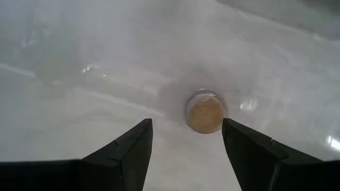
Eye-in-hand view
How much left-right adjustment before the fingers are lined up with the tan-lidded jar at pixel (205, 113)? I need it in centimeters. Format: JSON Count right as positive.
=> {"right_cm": 1.9}
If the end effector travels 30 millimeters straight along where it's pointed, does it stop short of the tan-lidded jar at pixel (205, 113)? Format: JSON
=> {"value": true}
